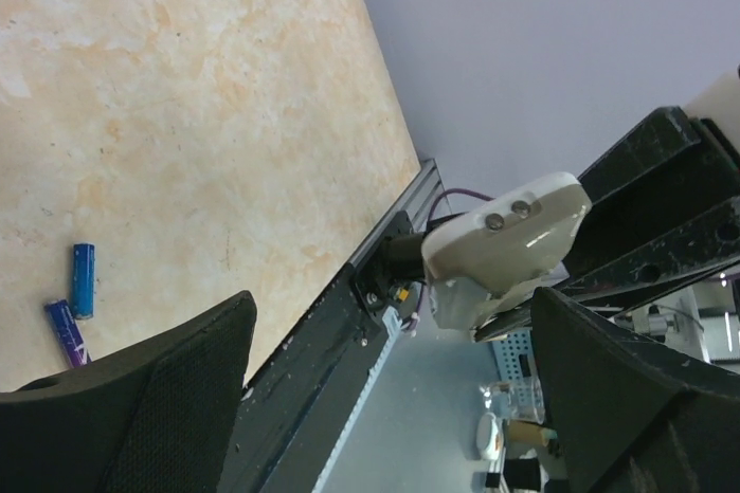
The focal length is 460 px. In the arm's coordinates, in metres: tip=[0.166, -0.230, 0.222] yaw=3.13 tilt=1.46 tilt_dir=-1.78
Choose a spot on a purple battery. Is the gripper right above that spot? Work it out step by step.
Purple battery: at (56, 308)
Going straight down, the gripper lands at: (395, 298)
Offset right in the image ≈ -0.008 m
Offset up in the image ≈ 0.026 m (measured in the arm's xy plane; from this camera angle, the point appears below the landing spot)
Image right, in the arm's axes = (cos(yaw), sin(yaw)) = (cos(3.13), sin(3.13)) = (-1.000, 0.012)
Image up, in the arm's axes = (-sin(yaw), cos(yaw)) = (-0.012, -1.000)
Move = offset right * image right + offset up * image up = -0.008 * (-1.000, 0.012) + 0.026 * (-0.012, -1.000) = (0.008, -0.026) m
Goal = tip + move = (0.166, -0.230) + (0.008, -0.026) = (0.174, -0.256) m
Length of the move = sqrt(0.008^2 + (-0.026)^2) = 0.027 m
Lined up (within 0.02 m)? 0.027 >= 0.02, so no
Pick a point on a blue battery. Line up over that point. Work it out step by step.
Blue battery: at (84, 250)
Going straight down, the gripper lands at: (395, 298)
Offset right in the image ≈ -0.006 m
Offset up in the image ≈ 0.061 m
Image right, in the arm's axes = (cos(yaw), sin(yaw)) = (cos(3.13), sin(3.13)) = (-1.000, 0.012)
Image up, in the arm's axes = (-sin(yaw), cos(yaw)) = (-0.012, -1.000)
Move = offset right * image right + offset up * image up = -0.006 * (-1.000, 0.012) + 0.061 * (-0.012, -1.000) = (0.005, -0.061) m
Goal = tip + move = (0.166, -0.230) + (0.005, -0.061) = (0.171, -0.291) m
Length of the move = sqrt(0.005^2 + (-0.061)^2) = 0.061 m
Lined up to begin with (within 0.02 m)? 0.061 >= 0.02, so no
